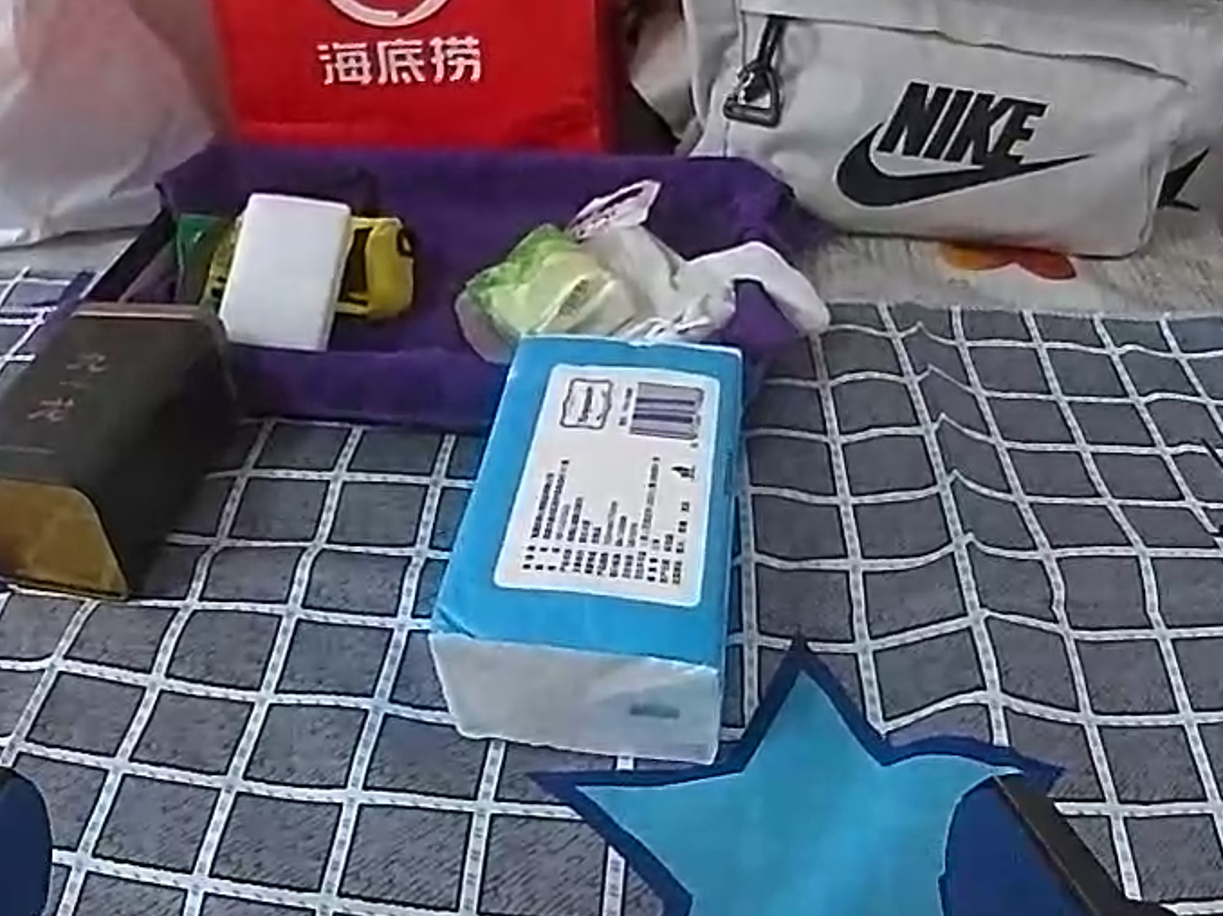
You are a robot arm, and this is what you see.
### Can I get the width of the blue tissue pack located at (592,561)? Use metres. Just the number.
0.090

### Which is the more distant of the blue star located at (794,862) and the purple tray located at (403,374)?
purple tray

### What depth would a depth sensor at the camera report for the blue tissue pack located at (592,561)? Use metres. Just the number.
0.348

